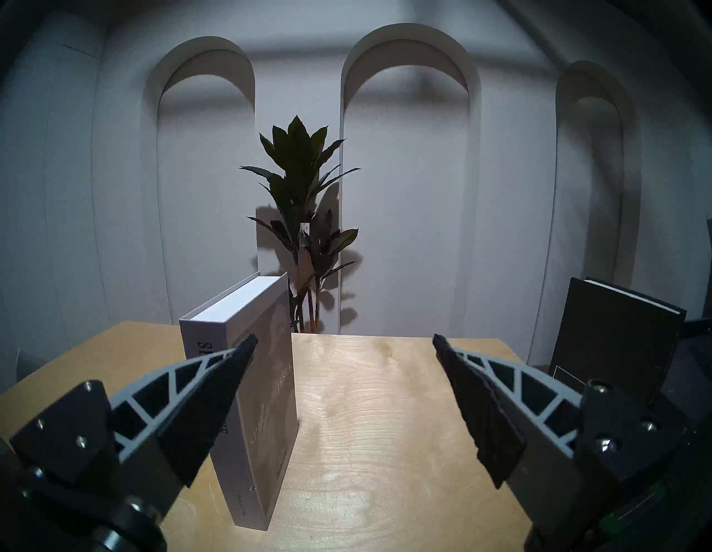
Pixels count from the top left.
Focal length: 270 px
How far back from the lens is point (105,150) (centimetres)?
148.5
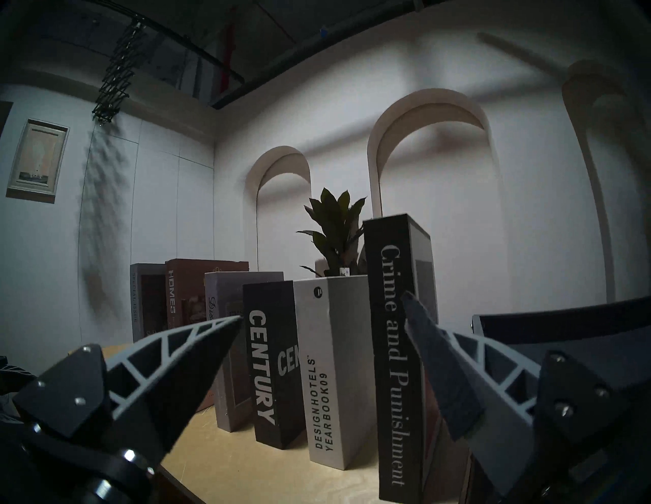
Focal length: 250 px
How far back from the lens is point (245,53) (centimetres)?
371.0
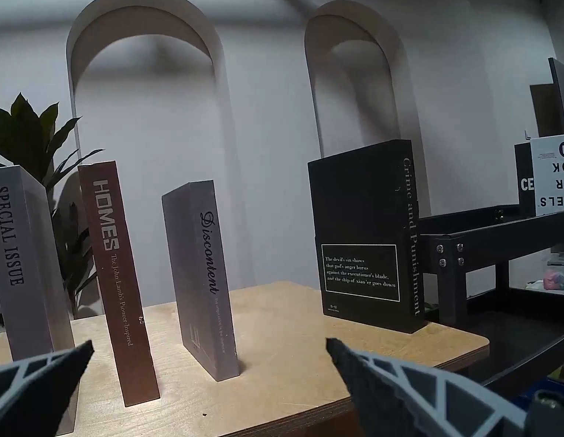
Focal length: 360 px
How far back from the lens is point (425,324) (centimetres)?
53.7
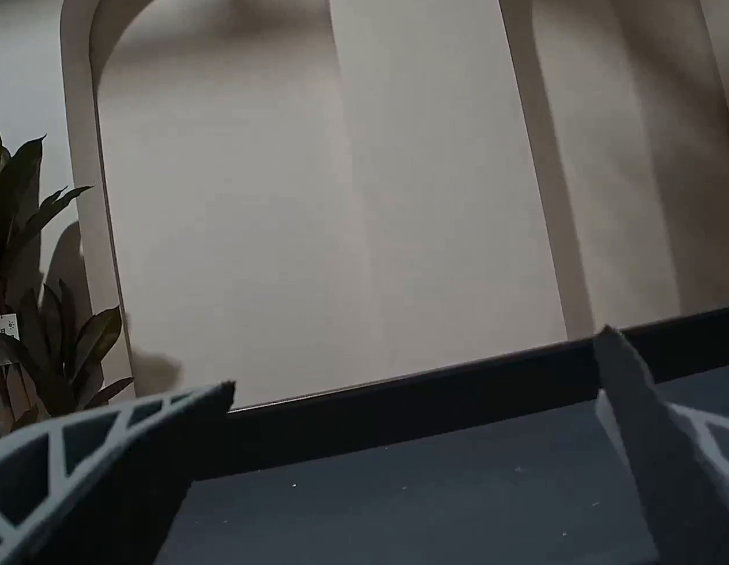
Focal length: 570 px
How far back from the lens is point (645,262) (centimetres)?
173.9
